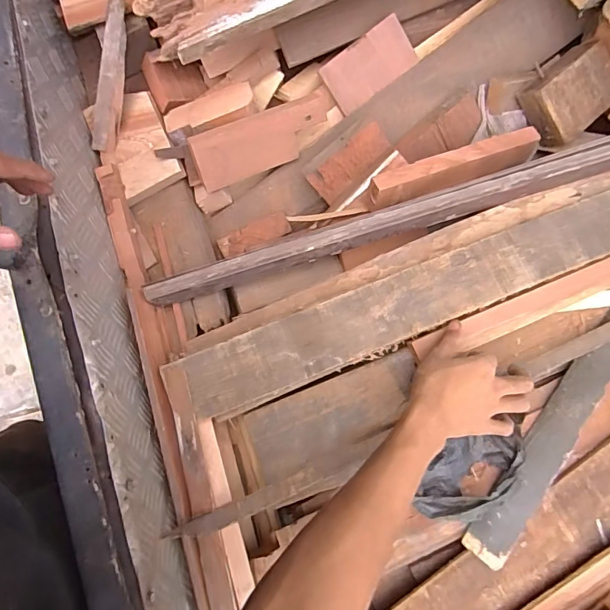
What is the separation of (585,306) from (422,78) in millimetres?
386

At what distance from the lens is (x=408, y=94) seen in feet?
2.115

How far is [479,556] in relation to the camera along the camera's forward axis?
1.652 ft

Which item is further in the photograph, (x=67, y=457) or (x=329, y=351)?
(x=329, y=351)

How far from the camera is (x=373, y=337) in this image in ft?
1.749

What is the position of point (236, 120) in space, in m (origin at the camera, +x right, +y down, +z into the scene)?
(-0.096, -0.258, 0.613)

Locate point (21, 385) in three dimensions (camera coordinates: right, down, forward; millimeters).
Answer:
(-902, 251, 1423)

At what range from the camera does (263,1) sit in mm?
521

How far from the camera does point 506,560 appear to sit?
0.505 metres

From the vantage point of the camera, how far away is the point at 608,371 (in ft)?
1.831

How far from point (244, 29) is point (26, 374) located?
134.9 cm

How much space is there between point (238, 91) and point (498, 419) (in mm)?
537

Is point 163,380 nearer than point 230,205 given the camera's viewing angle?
Yes

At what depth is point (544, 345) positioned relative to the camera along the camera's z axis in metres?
0.595

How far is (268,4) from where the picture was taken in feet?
1.714

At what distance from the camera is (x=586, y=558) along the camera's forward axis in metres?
0.511

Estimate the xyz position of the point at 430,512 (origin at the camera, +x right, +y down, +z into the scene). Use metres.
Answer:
(0.138, 0.229, 0.512)

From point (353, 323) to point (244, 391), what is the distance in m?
0.149

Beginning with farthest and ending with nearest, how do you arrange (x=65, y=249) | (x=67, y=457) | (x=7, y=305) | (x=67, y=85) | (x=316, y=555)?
(x=7, y=305), (x=67, y=85), (x=65, y=249), (x=67, y=457), (x=316, y=555)

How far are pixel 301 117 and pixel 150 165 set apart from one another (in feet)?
0.729

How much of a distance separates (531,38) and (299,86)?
1.108 ft

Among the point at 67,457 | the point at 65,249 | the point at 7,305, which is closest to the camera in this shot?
the point at 67,457

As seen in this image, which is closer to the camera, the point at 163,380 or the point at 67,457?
the point at 67,457
